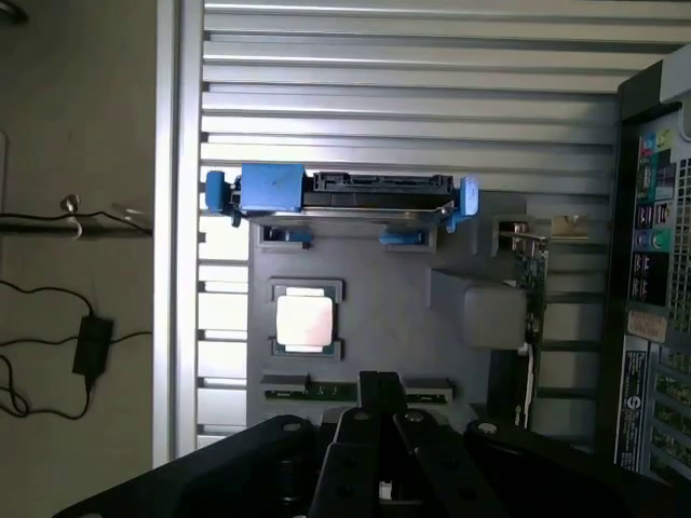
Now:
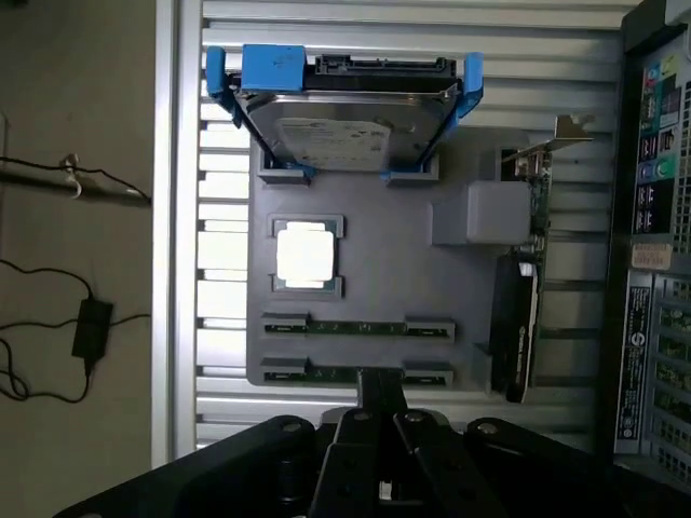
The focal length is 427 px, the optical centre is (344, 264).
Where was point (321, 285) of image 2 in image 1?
[320, 349]
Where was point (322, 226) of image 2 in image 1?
[321, 291]
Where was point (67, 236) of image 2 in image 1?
[67, 254]
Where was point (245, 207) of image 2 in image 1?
[245, 269]
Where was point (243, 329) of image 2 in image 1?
[243, 387]
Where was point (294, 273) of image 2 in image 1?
[293, 339]
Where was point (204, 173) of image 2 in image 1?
[204, 235]
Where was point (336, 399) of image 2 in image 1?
hidden
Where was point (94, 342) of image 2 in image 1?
[95, 359]
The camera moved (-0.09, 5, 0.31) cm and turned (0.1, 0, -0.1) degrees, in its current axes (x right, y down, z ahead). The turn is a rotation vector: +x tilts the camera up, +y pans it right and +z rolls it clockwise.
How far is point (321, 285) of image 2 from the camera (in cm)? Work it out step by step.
Match in image 1: (320, 349)
Lens distortion: small
Without the rotation = (320, 349) rotated by (-0.1, 0, 0.1) degrees = (320, 350)
Shift in y = 350 − 285 = 65 px
Pixels from centre = 350 − 264 = 86 px
Depth = (focal length × move down − pixels from centre × move ahead) ÷ shift = (427 × 5 − 86 × 0.31) ÷ 65 = (2135 − 26.66) ÷ 65 = 2108.34 ÷ 65 = 32.4 cm
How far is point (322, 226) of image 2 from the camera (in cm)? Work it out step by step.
Match in image 1: (321, 291)
Lens distortion: small
Without the rotation = (321, 291) rotated by (-0.1, 0, 0.1) degrees = (321, 292)
Shift in y = 292 − 226 = 66 px
Pixels from centre = 292 − 264 = 28 px
Depth = (focal length × move down − pixels from centre × move ahead) ÷ shift = (427 × 5 − 28 × 0.31) ÷ 66 = (2135 − 8.68) ÷ 66 = 2126.32 ÷ 66 = 32.2 cm
